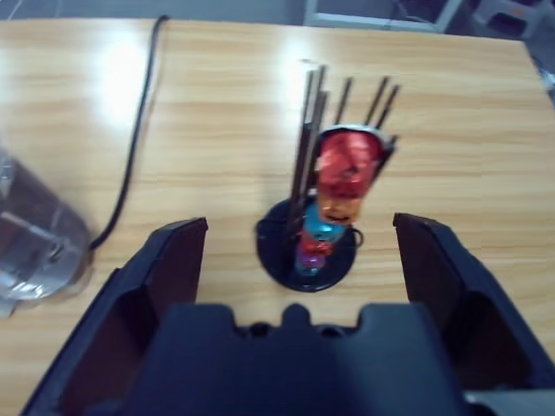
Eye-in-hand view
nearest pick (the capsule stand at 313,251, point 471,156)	capsule stand at 313,251
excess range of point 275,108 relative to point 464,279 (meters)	0.335
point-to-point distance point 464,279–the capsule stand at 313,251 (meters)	0.159
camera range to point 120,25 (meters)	0.460
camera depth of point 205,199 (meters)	0.345
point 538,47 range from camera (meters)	1.667
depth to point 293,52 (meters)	0.457
